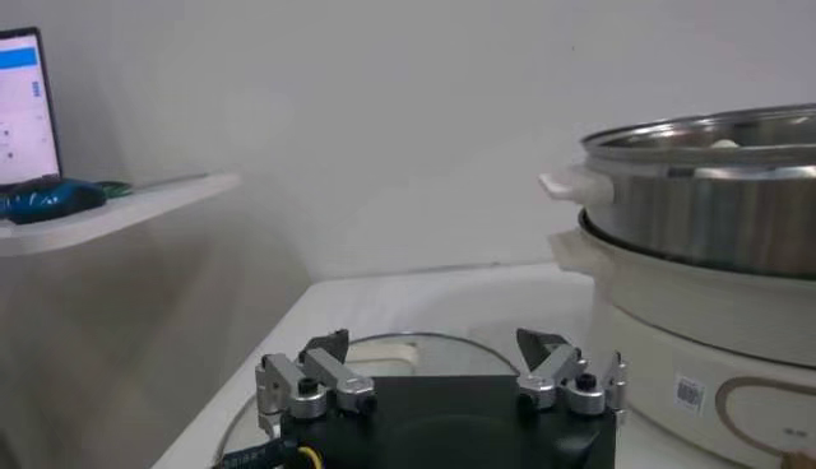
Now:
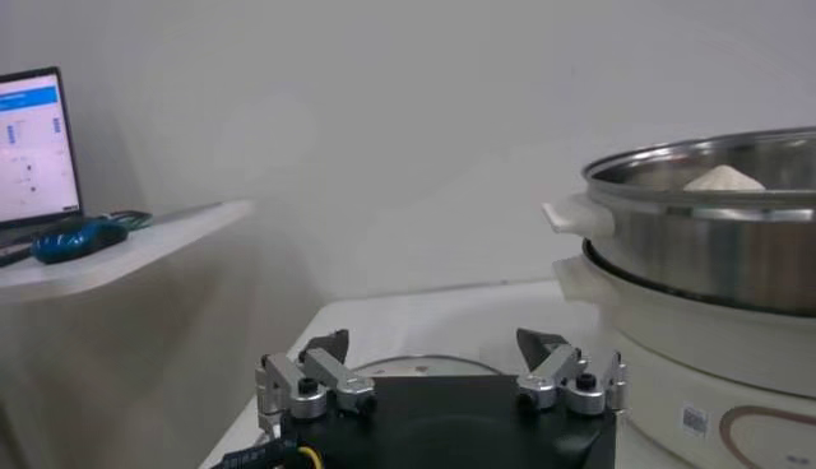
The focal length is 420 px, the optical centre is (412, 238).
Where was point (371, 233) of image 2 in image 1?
[362, 211]
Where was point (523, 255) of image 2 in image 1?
[516, 237]
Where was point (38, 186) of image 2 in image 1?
[16, 152]
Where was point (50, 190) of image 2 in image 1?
[28, 157]
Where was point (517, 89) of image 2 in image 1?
[514, 65]
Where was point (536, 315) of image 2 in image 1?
[527, 296]
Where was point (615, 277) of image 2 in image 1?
[611, 246]
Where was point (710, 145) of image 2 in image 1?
[712, 122]
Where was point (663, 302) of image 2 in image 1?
[660, 270]
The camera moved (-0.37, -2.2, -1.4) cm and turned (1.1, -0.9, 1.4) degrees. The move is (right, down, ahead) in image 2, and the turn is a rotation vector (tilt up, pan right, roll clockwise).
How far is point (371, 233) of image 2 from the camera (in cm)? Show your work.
In image 1: (362, 211)
Lens distortion: small
Without the rotation = (362, 211) rotated by (-1.1, 0.9, -1.4) degrees = (368, 220)
Shift in y = 220 - 233 = -13 px
Pixels from centre = 220 - 238 = -18 px
Depth = (focal length * move down - pixels from centre * move ahead) / shift = (420 * (-2.2) - (-18) * (-1.4)) / (-13) = (-924 - 25.2) / (-13) = -949.2 / (-13) = 73.0 cm
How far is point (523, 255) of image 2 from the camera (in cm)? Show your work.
In image 1: (516, 237)
Lens distortion: small
Without the rotation = (516, 237) rotated by (-1.1, 0.9, -1.4) degrees = (523, 242)
Shift in y = 242 - 255 = -13 px
Pixels from centre = 242 - 238 = 4 px
Depth = (focal length * move down - pixels from centre * move ahead) / shift = (420 * (-2.2) - 4 * (-1.4)) / (-13) = (-924 - (-5.6)) / (-13) = -918.4 / (-13) = 70.6 cm
